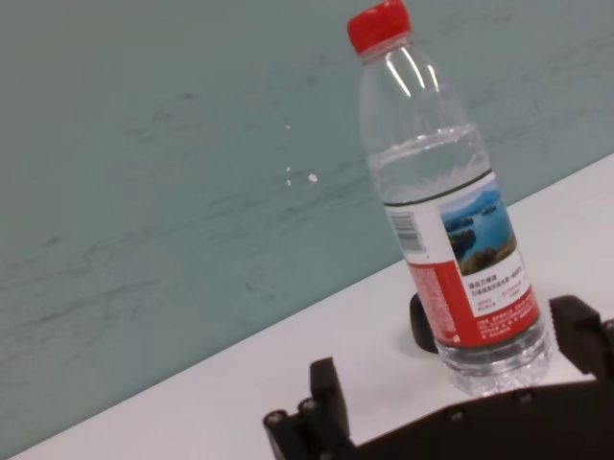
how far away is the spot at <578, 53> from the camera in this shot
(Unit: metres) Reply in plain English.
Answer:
The spot at <578, 53> sits 0.712 m from the camera.
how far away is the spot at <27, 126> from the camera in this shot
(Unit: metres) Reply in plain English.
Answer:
The spot at <27, 126> sits 0.503 m from the camera.
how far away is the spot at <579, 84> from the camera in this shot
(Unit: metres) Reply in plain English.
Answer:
The spot at <579, 84> sits 0.718 m from the camera.
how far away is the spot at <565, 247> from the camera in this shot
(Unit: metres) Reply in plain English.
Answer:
The spot at <565, 247> sits 0.513 m from the camera.
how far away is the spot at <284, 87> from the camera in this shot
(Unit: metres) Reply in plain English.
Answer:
The spot at <284, 87> sits 0.582 m from the camera.
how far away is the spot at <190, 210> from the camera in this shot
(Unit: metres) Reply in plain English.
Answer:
The spot at <190, 210> sits 0.559 m from the camera.
